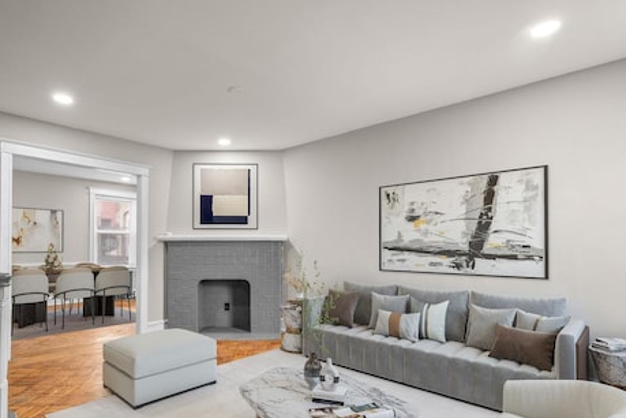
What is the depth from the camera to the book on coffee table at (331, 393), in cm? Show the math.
Opposite edges: (311, 391), (346, 395)
Physical span across the view ≈ 21.5 cm
Span in the image = √((346 − 311)² + (395 − 391)²) = 35 px
Focal length ≈ 380 px
Depth = focal length × physical span ÷ span in the image = 380 × 21.5 ÷ 35 = 233.4 cm
